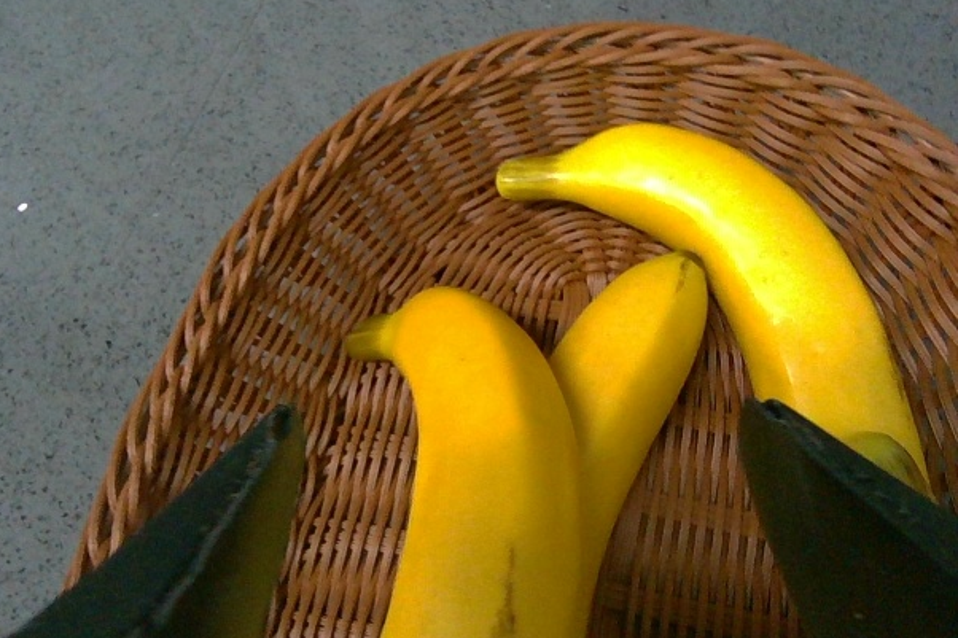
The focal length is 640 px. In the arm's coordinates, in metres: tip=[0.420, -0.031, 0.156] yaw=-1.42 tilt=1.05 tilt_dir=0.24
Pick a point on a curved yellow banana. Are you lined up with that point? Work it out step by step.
Curved yellow banana: pixel (489, 560)
Where the gripper would land if it went straight down: (519, 492)
Error right in the image ≈ -0.007 m
Error up in the image ≈ -0.015 m
Image right, in the arm's axes = (cos(yaw), sin(yaw)) = (cos(-1.42), sin(-1.42)) = (0.150, -0.989)
Image up, in the arm's axes = (-sin(yaw), cos(yaw)) = (0.989, 0.150)
Move = error right × image right + error up × image up = -0.007 × (0.150, -0.989) + (-0.015) × (0.989, 0.150) = (-0.016, 0.005) m
Target = tip + move = (0.420, -0.031) + (-0.016, 0.005) = (0.404, -0.026) m
Distance to move = √((-0.016)² + 0.005²) = 0.017 m
Lined up (within 0.02 m)? 0.017 < 0.02, so yes
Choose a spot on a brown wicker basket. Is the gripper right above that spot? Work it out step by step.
Brown wicker basket: pixel (387, 210)
Where the gripper would land if it went straight down: (519, 492)
Error right in the image ≈ -0.048 m
Error up in the image ≈ 0.114 m
Image right, in the arm's axes = (cos(yaw), sin(yaw)) = (cos(-1.42), sin(-1.42)) = (0.150, -0.989)
Image up, in the arm's axes = (-sin(yaw), cos(yaw)) = (0.989, 0.150)
Move = error right × image right + error up × image up = -0.048 × (0.150, -0.989) + 0.114 × (0.989, 0.150) = (0.106, 0.065) m
Target = tip + move = (0.420, -0.031) + (0.106, 0.065) = (0.526, 0.034) m
Distance to move = √(0.106² + 0.065²) = 0.124 m
Lined up (within 0.02 m)? 0.124 ≥ 0.02, so no
